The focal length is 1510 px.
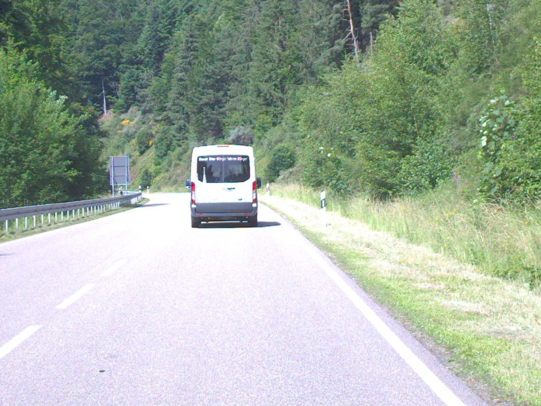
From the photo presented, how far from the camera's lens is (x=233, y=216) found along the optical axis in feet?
144

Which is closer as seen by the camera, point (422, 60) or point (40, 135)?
point (422, 60)

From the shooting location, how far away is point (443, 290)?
20.5m

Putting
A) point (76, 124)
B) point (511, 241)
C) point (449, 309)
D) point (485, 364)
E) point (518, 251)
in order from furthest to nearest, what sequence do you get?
point (76, 124), point (511, 241), point (518, 251), point (449, 309), point (485, 364)

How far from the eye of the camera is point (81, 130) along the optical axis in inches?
2993

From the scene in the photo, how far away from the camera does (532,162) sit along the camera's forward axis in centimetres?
2834

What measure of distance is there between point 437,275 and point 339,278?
1.70 metres

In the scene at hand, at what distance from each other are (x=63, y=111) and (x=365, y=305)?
59548 millimetres

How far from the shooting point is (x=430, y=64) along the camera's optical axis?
180 ft

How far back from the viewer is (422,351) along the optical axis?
13.3 m

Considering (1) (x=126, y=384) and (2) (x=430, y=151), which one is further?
(2) (x=430, y=151)

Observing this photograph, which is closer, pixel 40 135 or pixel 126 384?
pixel 126 384

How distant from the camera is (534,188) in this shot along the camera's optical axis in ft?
97.5

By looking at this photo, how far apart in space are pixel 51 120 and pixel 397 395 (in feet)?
199

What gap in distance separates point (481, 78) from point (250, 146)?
11463 millimetres

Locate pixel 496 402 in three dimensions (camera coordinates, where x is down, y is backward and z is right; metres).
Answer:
(1.37, -10.48, 1.56)

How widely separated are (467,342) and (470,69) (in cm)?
4151

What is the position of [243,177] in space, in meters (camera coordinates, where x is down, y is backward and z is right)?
(-0.73, -43.91, -0.79)

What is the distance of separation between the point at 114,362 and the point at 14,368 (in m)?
0.89

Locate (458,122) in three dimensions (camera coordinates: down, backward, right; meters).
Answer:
(-2.66, -50.14, 6.24)

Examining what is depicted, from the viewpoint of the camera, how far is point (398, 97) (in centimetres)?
4913

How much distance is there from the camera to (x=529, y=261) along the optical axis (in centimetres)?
2314

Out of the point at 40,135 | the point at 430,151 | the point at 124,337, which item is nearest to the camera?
the point at 124,337
